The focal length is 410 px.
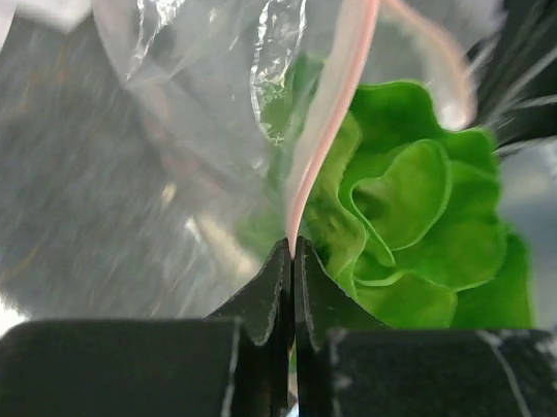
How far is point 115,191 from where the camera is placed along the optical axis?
16.05 inches

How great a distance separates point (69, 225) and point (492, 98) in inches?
14.42

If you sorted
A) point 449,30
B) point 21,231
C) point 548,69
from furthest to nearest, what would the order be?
point 449,30 > point 21,231 > point 548,69

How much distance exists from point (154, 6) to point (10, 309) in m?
0.320

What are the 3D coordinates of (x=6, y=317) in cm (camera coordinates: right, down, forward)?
(-23.5, 9.4, 36.1)

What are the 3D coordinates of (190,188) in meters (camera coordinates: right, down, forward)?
(-0.094, -0.022, 0.441)

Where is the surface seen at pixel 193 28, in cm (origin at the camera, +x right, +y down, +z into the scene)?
(-9.1, -19.3, 43.2)

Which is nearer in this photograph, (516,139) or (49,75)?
(516,139)

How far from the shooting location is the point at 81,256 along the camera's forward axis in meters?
0.390

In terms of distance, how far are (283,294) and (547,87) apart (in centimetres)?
17.0

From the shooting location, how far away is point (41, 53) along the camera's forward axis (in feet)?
1.267

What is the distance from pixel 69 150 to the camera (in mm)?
392

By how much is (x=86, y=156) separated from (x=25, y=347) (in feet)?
1.328

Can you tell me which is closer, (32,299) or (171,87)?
(32,299)

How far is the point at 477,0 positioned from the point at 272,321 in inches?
32.52

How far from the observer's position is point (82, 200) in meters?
0.393

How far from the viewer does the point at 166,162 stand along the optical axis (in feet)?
1.420

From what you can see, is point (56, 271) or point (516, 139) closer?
point (516, 139)

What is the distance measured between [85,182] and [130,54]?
140 mm

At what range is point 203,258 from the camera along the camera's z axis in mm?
444

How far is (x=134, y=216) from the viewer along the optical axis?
0.414 metres

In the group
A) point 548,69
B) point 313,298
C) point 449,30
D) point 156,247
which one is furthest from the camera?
point 449,30

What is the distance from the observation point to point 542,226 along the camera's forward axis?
29.51 inches
